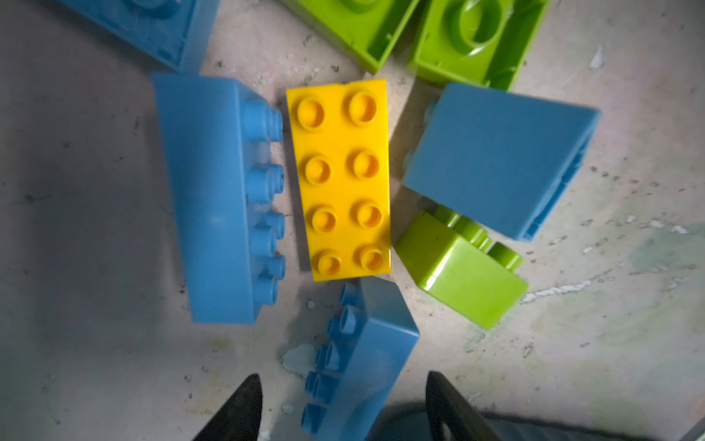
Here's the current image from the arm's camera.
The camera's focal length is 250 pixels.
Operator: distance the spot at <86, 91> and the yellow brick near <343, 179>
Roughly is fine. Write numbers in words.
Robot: eighty-eight millimetres
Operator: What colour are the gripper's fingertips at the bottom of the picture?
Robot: They are black.
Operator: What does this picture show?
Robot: Several colourful toy building bricks lie scattered on a worn, pale surface, with the dark tips of a gripper at the bottom edge.
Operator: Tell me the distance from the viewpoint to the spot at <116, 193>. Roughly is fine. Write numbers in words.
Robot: ninety-one millimetres
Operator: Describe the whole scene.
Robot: Blue, green and yellow toy building bricks are spread over a scuffed, greyish surface, some lying on their sides and some cut off by the top of the picture. Two dark gripper tips reach in from the bottom, on either side of a blue brick. A dark, ridged object is partly visible at the bottom right.
